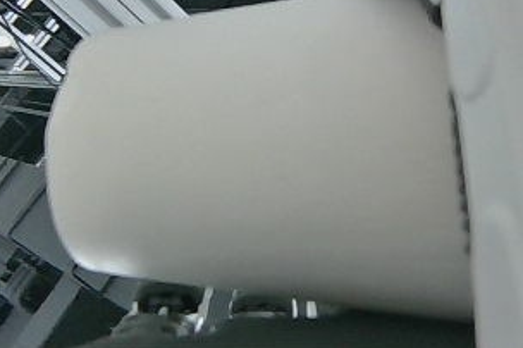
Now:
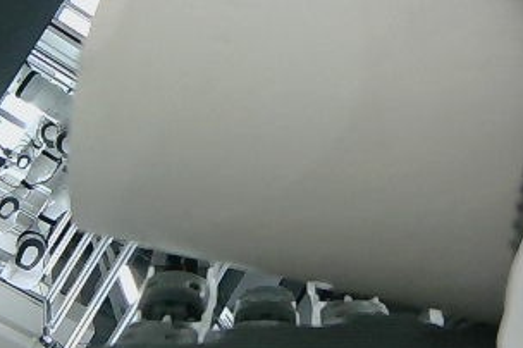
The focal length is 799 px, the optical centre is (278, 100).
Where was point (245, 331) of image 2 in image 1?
on the gripper
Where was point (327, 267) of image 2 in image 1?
moved
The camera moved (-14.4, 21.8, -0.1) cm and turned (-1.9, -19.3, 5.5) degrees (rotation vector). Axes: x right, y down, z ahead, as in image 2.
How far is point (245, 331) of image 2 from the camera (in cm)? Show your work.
Same point in image 1: it moves with the camera, so can't triangulate
Depth by eye ≈ 10.7 cm
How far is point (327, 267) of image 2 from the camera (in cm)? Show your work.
Same point in image 1: it moved, so can't triangulate
Depth by eye ≈ 12.0 cm
